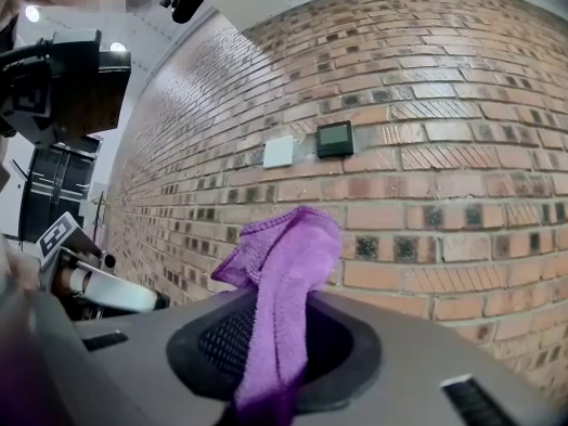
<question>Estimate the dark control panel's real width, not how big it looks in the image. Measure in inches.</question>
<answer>Looks like 3.5 in.</answer>
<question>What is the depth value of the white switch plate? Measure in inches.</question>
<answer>Looks like 17.8 in.</answer>
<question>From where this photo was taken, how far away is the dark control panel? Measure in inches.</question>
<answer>Its depth is about 14.3 in.</answer>
